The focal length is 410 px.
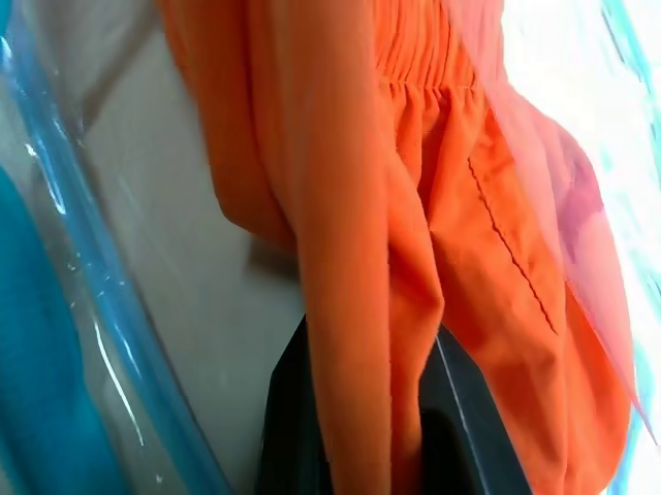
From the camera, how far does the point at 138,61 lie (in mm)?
102

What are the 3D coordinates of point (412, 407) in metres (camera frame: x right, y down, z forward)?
(0.013, 0.025, 0.063)

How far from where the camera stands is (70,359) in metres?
0.080

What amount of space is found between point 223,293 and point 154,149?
0.040 metres

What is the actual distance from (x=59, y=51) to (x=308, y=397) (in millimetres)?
101

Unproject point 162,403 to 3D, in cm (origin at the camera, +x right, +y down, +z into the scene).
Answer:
(-3.4, 3.3, 8.6)

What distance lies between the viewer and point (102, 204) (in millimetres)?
93

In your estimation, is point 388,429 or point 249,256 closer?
point 388,429

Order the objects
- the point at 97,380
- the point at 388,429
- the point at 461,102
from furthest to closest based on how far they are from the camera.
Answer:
the point at 461,102
the point at 97,380
the point at 388,429

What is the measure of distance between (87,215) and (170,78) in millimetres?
40

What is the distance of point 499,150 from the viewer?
5.11 inches

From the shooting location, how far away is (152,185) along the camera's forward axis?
0.097 meters

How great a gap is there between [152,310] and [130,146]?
4.1 centimetres

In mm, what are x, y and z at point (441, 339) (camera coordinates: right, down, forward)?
(20, 16, 71)

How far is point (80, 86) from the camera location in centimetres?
9.9

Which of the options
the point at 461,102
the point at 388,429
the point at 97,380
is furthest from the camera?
the point at 461,102

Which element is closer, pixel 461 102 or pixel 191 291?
pixel 191 291

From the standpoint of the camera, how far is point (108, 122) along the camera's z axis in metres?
0.099

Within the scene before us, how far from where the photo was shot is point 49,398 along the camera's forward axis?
3.00 inches

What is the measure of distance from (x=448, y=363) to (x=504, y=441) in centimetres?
1.4

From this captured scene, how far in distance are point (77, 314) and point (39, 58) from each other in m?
0.063

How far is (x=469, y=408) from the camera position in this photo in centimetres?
6.1

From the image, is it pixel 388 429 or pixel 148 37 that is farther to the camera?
pixel 148 37
